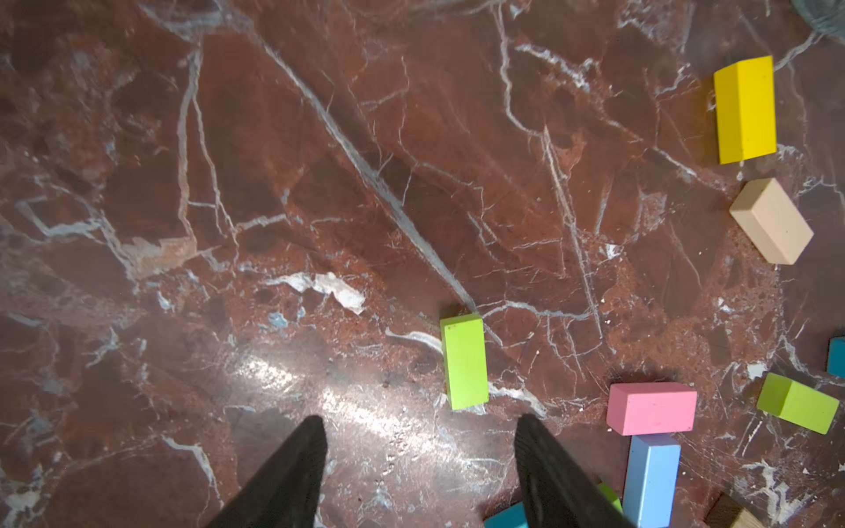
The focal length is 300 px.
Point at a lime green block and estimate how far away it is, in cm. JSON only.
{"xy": [462, 331], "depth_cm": 17.5}
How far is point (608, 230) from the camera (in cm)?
20.3
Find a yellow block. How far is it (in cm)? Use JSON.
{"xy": [743, 81], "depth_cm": 19.7}
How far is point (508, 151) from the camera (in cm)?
18.5
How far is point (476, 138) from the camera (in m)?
0.180
